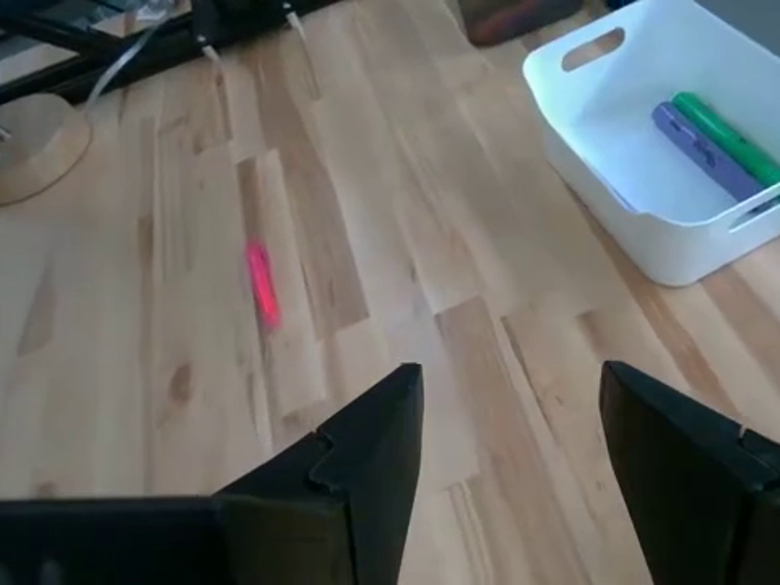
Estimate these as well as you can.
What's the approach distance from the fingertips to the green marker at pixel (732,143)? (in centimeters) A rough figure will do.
30
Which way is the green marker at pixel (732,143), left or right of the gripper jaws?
right
